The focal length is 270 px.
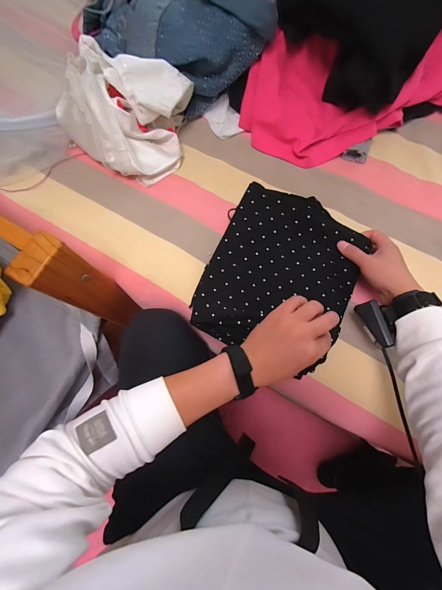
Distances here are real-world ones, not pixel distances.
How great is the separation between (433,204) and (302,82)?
0.358 meters

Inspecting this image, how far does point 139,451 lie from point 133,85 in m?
0.602

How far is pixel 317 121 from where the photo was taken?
0.531 m

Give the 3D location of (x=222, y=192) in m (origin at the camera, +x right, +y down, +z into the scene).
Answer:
(0.004, -0.212, 0.548)

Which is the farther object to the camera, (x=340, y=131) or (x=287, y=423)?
(x=287, y=423)

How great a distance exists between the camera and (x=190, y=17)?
493mm

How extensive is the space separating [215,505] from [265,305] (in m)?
0.275

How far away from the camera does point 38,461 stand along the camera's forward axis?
0.246 meters

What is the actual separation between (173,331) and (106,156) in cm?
35.9

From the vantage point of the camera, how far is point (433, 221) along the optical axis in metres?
0.484

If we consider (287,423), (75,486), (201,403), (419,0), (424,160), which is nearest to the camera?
(75,486)

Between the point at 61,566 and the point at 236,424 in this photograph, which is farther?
the point at 236,424

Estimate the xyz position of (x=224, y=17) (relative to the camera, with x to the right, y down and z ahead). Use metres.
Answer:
(0.005, -0.490, 0.469)

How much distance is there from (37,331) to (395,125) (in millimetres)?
846

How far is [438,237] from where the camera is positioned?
0.490 m

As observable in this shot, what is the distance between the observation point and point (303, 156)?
0.549 metres

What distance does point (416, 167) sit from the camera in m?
0.560

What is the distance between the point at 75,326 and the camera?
0.539 m

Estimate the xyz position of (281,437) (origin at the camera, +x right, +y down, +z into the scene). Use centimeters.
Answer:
(18.4, 43.0, 80.2)

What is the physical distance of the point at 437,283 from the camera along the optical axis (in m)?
0.492

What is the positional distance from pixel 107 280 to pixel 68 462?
0.943ft

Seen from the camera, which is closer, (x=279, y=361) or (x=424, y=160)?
(x=279, y=361)

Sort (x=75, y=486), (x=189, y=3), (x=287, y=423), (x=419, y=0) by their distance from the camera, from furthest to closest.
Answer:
(x=287, y=423), (x=189, y=3), (x=419, y=0), (x=75, y=486)
